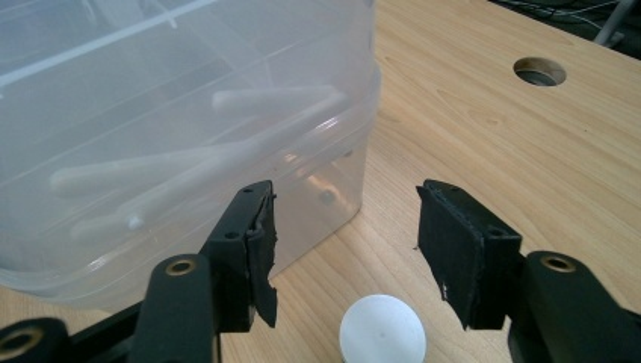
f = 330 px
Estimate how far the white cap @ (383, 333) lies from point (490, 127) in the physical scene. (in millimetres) around 224 mm
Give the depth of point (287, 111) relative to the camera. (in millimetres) around 141 mm
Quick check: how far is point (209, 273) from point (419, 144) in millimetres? around 254 mm
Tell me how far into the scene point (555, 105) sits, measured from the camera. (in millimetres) around 306 mm
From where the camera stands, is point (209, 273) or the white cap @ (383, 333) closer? point (209, 273)
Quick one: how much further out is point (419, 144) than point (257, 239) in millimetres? around 212 mm
